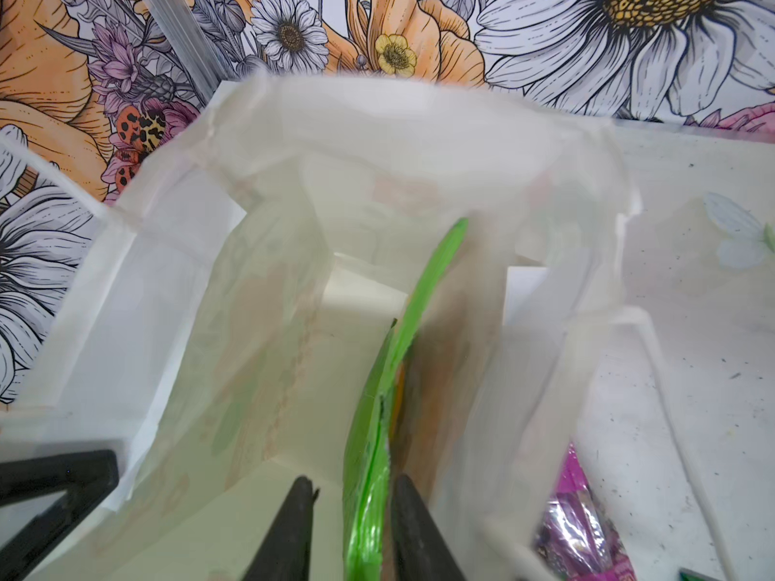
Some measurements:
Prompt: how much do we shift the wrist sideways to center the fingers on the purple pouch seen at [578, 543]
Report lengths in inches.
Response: 6.5 to the right

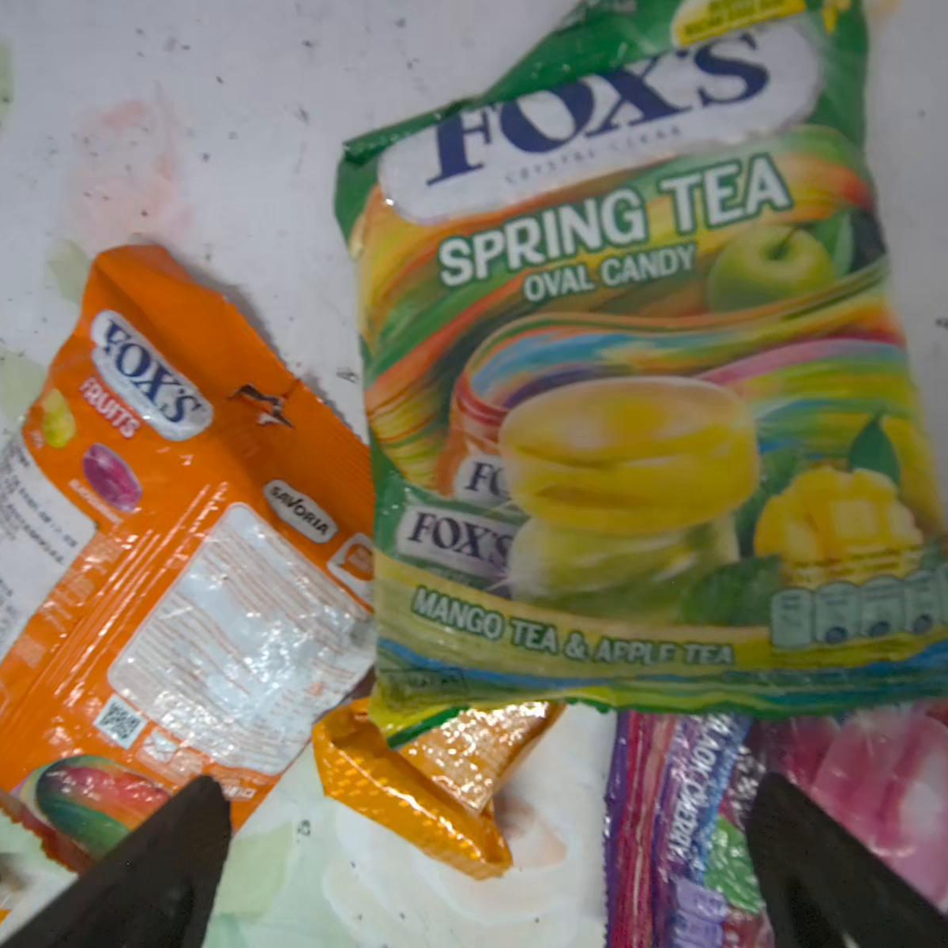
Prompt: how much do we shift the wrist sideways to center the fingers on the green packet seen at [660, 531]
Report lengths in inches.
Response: 1.5 to the right

